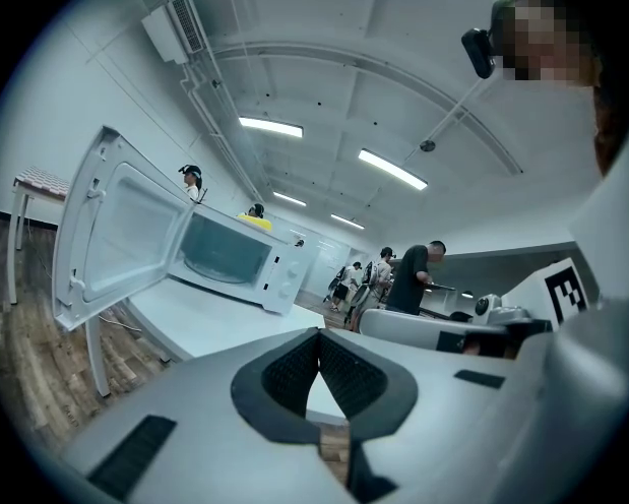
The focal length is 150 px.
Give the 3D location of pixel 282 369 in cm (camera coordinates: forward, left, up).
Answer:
(6.8, 1.7, -6.1)

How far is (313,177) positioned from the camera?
4.402m

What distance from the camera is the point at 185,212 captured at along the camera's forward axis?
349mm

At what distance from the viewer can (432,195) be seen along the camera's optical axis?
9.970ft

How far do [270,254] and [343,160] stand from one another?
364.8 cm

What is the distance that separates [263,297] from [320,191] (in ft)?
16.424

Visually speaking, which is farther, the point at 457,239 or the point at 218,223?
the point at 457,239

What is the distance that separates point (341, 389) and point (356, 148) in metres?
3.703

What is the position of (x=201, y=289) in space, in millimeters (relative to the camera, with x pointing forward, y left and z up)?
(437, 373, -123)

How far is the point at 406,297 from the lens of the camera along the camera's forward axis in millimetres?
1199

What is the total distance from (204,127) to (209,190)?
5.226 ft

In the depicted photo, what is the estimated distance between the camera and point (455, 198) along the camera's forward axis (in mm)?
2590

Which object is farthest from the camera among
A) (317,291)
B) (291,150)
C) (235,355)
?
(317,291)

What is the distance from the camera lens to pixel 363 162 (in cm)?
313.9

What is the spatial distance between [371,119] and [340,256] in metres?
4.023

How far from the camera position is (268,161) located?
4.206m

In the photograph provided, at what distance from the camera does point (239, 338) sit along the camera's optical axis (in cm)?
29.1

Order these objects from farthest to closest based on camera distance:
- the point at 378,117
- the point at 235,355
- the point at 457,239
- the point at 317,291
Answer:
the point at 317,291
the point at 457,239
the point at 378,117
the point at 235,355

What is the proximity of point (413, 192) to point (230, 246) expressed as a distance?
4.122 metres

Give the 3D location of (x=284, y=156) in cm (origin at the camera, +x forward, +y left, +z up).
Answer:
(385.5, 85.7, 265.5)

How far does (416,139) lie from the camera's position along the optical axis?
2.053 meters

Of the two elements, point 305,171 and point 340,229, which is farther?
point 340,229
